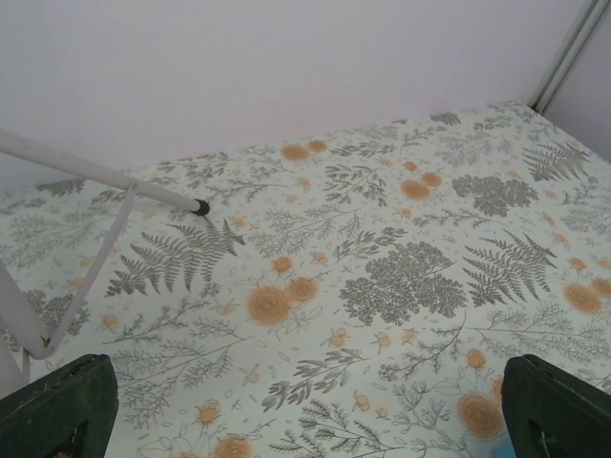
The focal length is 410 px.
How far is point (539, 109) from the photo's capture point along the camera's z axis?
823 millimetres

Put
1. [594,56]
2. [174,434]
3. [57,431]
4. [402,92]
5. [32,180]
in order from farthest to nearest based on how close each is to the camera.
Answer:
[594,56] > [402,92] > [32,180] > [174,434] > [57,431]

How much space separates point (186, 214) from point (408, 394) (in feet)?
1.039

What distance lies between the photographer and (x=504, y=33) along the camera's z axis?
66.7 centimetres

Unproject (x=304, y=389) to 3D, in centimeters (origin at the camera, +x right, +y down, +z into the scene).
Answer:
(-0.1, 14.4, 36.9)

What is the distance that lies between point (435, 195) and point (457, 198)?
31mm

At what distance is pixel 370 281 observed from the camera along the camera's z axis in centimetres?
46.1

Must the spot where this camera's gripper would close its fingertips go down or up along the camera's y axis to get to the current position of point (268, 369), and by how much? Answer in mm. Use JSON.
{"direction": "down", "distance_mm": 94}

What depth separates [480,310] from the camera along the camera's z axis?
451 mm

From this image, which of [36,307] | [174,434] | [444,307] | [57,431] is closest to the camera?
[57,431]

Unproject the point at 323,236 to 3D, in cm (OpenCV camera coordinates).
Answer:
(2.1, 0.9, 50.1)

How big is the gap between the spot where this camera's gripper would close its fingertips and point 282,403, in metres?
0.288

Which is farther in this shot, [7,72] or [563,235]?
[563,235]

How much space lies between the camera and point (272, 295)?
1.426 ft

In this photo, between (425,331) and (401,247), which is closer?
(425,331)

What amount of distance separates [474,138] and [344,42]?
11.36 inches

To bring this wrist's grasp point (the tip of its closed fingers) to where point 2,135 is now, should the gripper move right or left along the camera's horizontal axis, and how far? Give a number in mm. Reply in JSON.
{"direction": "left", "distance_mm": 175}

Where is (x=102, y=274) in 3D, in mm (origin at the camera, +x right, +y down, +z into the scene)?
(-211, 47, 428)

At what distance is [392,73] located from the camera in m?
0.625

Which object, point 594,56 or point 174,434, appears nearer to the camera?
point 174,434

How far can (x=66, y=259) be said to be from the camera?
43.5 cm

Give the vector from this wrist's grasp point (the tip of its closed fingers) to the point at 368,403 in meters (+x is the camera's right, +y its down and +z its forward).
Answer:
(0.055, 0.120, 0.272)

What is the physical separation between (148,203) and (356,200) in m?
0.265

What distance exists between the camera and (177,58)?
0.469 meters

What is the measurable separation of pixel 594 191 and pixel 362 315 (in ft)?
1.494

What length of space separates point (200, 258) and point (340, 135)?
318mm

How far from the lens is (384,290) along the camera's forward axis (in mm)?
455
